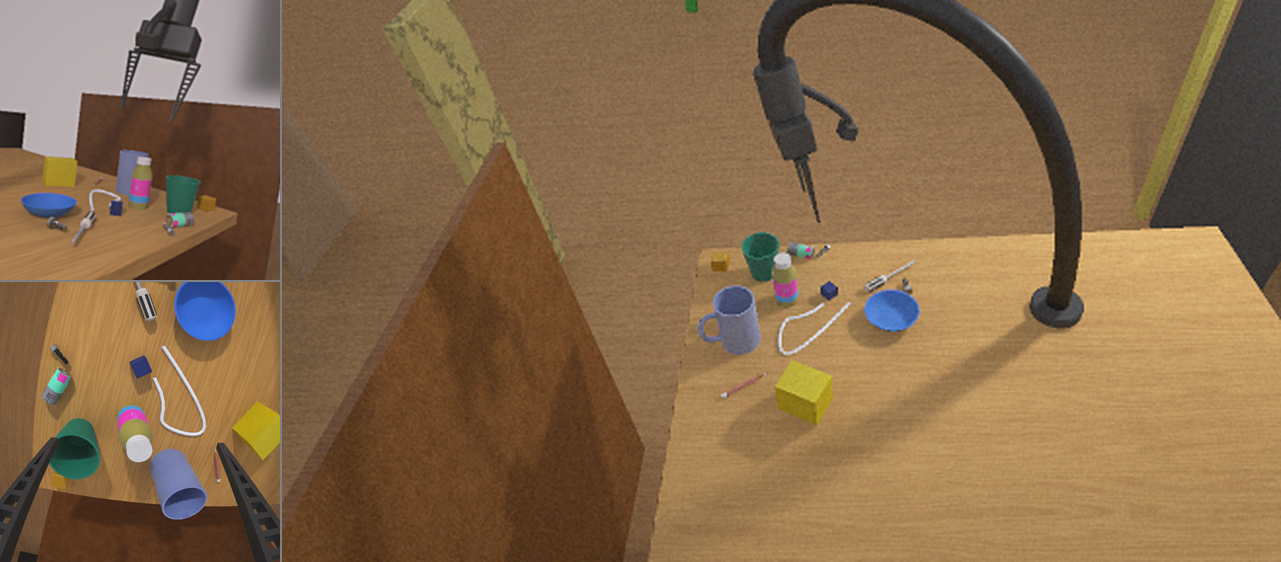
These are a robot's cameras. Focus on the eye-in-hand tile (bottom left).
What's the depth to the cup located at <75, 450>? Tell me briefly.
34 cm from the camera.

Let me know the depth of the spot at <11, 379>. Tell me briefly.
Somewhere near 105 cm.

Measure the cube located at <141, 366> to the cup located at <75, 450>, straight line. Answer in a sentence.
It's about 17 cm.

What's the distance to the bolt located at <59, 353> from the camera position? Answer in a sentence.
The depth is 28 cm.

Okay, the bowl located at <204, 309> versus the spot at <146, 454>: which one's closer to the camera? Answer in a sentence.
The spot at <146, 454> is the nearer one.

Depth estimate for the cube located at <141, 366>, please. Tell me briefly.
Roughly 29 cm.

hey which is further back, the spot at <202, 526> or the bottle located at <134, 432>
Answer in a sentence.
It's the spot at <202, 526>.

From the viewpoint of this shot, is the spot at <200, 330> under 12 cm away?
no

